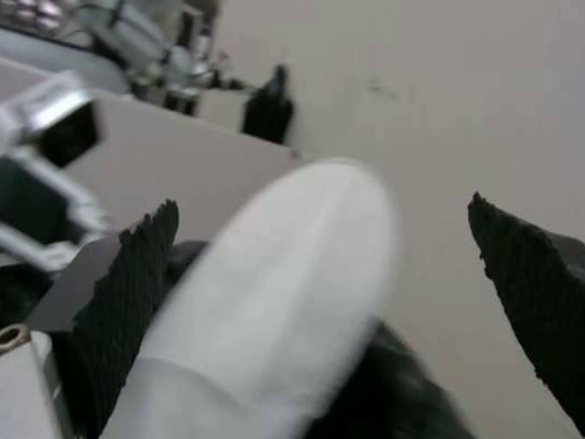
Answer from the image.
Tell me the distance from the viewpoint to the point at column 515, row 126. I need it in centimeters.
92.8

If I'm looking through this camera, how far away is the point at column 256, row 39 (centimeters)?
186.9

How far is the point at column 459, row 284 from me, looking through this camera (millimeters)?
1014

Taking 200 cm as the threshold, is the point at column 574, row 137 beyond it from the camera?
no

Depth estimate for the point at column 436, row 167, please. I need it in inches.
43.0

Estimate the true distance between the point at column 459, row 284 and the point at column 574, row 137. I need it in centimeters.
38.7

